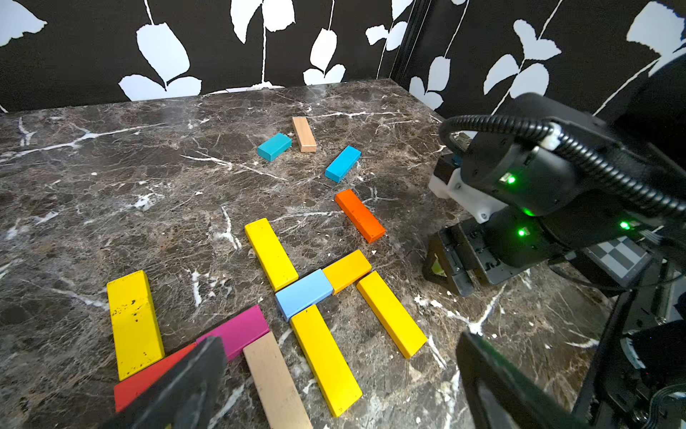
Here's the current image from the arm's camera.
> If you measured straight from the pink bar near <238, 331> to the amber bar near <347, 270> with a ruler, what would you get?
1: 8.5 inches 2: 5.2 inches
2
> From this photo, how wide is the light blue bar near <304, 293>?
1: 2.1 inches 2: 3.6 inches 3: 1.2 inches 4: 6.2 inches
3
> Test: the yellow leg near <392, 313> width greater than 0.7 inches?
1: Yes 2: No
1
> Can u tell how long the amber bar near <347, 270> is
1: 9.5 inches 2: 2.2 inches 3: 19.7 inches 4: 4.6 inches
2
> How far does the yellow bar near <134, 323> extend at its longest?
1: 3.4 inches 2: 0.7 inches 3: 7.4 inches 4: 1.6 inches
1
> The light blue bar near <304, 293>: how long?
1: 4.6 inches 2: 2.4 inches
2
